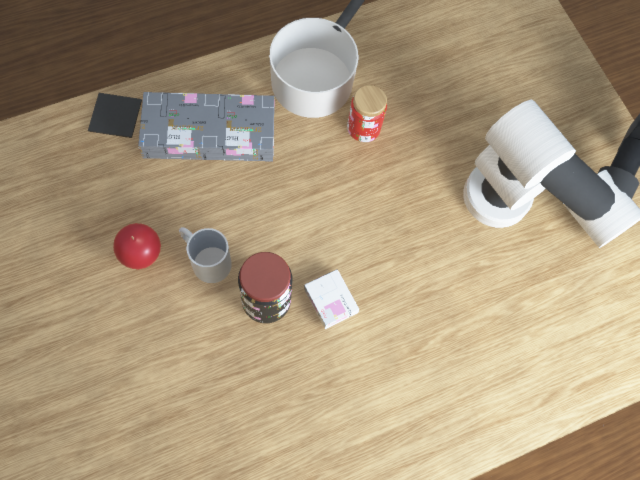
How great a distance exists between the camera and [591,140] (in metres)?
1.455

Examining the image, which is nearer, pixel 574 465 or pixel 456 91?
pixel 456 91

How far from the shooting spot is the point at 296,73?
4.812 ft

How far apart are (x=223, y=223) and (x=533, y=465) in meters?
1.282

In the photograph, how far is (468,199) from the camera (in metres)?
1.364

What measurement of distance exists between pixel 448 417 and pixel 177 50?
68.32 inches

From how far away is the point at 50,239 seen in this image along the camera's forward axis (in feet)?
4.332

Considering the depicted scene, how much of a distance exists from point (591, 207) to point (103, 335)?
88.5 cm

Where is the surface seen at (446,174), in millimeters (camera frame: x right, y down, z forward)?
(248, -128, 1411)

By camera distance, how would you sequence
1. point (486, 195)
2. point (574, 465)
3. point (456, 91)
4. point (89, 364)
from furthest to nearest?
point (574, 465) > point (456, 91) > point (486, 195) > point (89, 364)

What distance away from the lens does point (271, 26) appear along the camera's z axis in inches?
100.63

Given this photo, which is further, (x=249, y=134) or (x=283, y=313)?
(x=249, y=134)

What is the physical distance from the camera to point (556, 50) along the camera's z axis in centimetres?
152.6

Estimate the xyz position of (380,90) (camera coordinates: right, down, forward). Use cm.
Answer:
(11.2, -27.8, 133.8)

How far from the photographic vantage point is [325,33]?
1.440 metres

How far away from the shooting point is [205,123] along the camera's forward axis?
1.362 m

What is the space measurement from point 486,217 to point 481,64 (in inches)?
14.17
